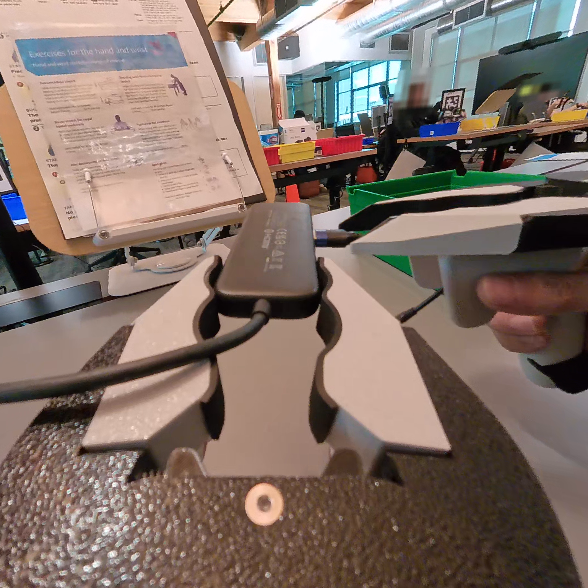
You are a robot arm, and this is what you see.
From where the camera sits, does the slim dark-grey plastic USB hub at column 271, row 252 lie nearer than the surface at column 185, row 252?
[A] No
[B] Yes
[B] Yes

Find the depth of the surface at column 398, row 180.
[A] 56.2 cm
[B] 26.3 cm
[A] 56.2 cm

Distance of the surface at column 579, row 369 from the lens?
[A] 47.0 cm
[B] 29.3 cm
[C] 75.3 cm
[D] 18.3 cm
[D] 18.3 cm

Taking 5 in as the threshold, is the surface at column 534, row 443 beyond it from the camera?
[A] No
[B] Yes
[B] Yes

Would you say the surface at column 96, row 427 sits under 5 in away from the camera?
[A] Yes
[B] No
[A] Yes

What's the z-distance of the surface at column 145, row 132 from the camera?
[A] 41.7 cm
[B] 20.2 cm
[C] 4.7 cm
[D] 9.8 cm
[A] 41.7 cm

